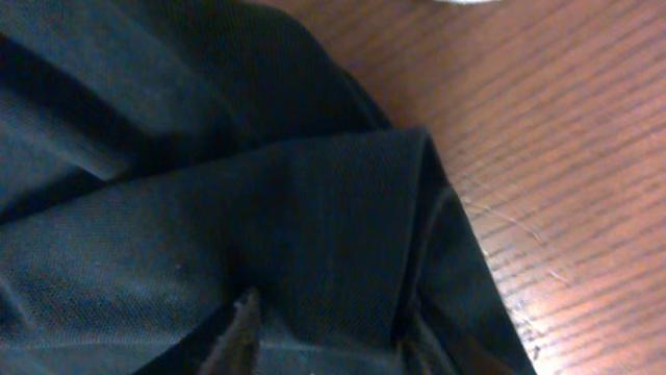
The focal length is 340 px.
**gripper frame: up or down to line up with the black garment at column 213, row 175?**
up

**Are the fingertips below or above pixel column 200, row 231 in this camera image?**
below

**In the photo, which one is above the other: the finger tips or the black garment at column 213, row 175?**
the black garment at column 213, row 175

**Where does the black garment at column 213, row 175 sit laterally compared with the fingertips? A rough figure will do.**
3 cm to the left

